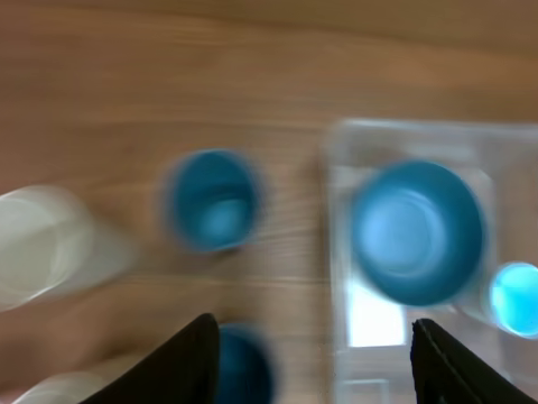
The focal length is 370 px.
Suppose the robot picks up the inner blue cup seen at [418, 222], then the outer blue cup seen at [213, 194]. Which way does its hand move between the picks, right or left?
left
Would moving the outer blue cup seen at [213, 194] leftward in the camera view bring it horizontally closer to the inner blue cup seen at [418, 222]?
no
